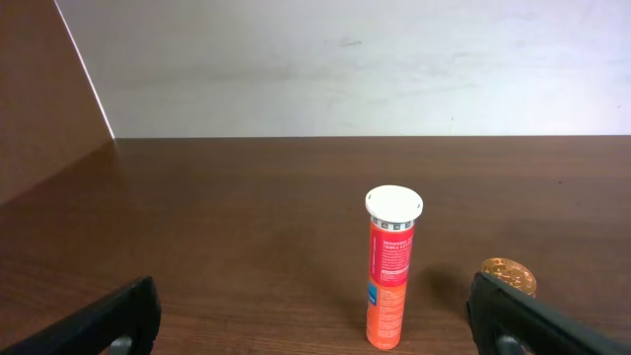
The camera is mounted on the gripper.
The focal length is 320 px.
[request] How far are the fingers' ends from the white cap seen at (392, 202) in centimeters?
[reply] Approx. 10.5 centimetres
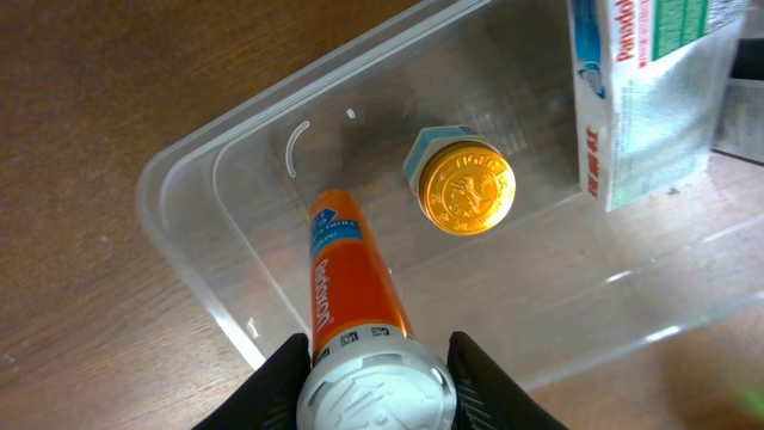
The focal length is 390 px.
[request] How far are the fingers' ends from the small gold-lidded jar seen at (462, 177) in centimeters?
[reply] Approx. 8.4 centimetres
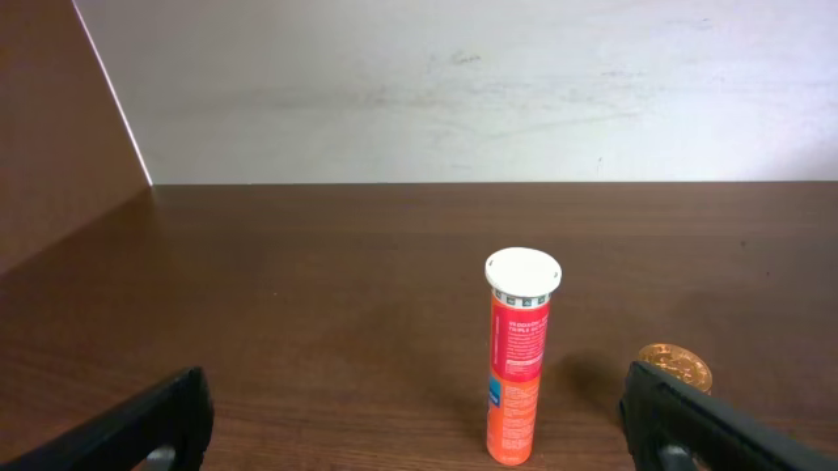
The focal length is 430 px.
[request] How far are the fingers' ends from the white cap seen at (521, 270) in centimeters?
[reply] Approx. 10.5 centimetres
